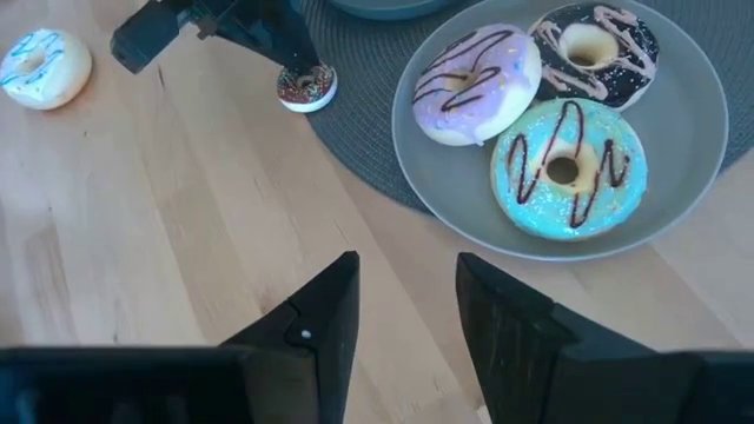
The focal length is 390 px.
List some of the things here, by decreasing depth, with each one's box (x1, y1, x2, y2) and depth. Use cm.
- white frosted donut: [0, 28, 92, 110]; 35.9 cm
- gray woven placemat: [302, 0, 754, 212]; 31.4 cm
- chocolate frosted donut: [530, 2, 659, 111]; 23.9 cm
- gray plate: [392, 0, 728, 260]; 23.3 cm
- purple frosted donut: [412, 24, 542, 146]; 22.5 cm
- blue frosted donut: [491, 99, 648, 240]; 22.4 cm

